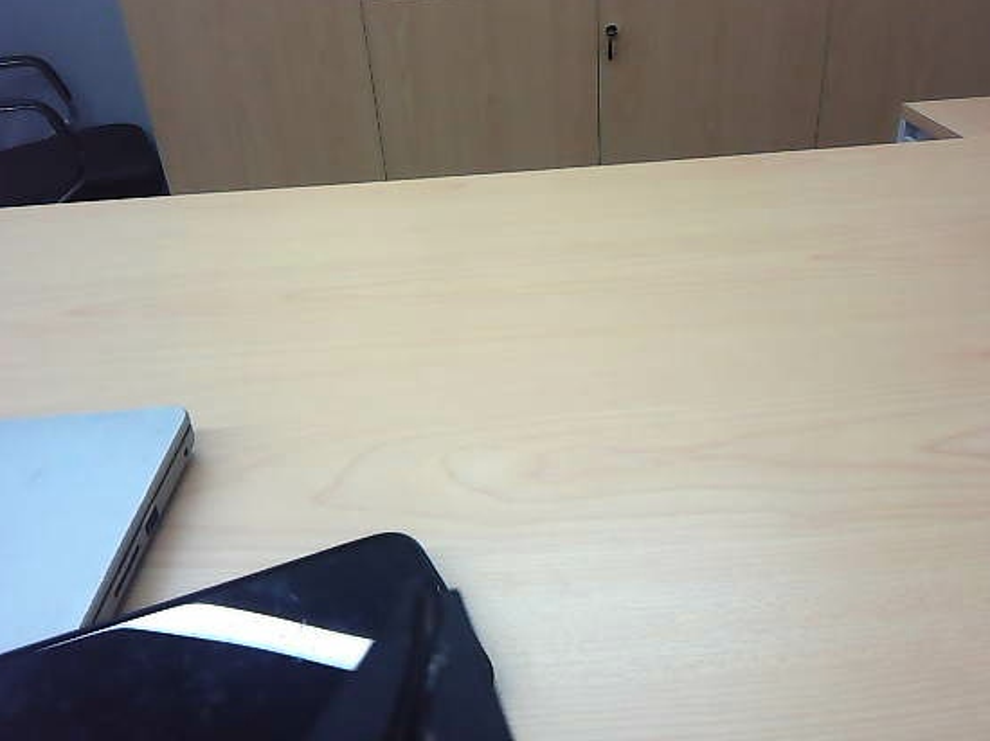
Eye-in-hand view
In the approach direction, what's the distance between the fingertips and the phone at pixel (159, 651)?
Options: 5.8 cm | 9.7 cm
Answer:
9.7 cm
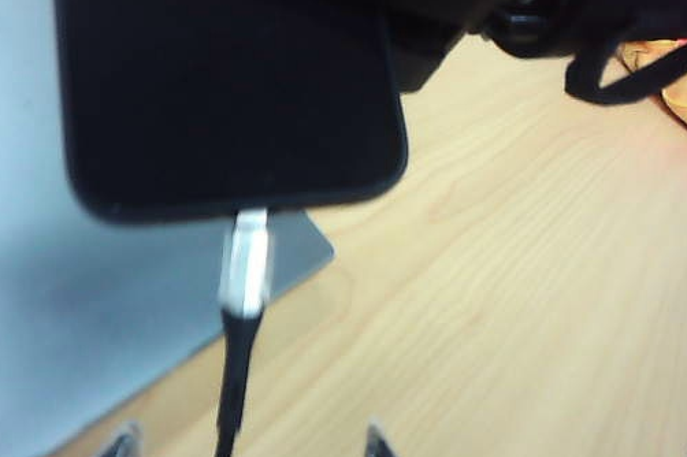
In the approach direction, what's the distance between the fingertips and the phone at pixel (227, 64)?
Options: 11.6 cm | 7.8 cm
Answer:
7.8 cm
